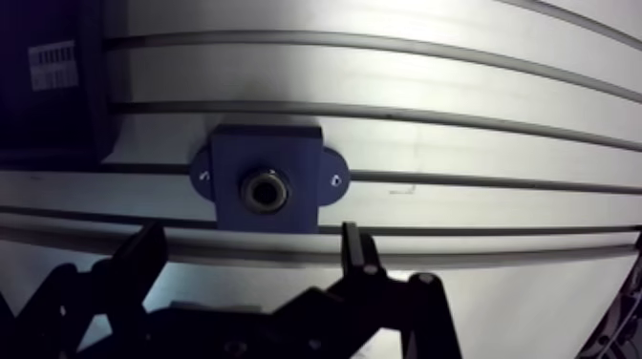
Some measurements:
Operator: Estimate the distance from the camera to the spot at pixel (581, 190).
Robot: approx. 29.1 cm
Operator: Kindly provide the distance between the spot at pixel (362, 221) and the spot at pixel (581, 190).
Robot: approx. 22.3 cm
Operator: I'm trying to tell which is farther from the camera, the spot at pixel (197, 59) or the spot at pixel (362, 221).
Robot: the spot at pixel (362, 221)
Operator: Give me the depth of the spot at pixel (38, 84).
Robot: approx. 22.2 cm
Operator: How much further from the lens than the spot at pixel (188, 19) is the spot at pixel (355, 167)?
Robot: approx. 5.4 cm
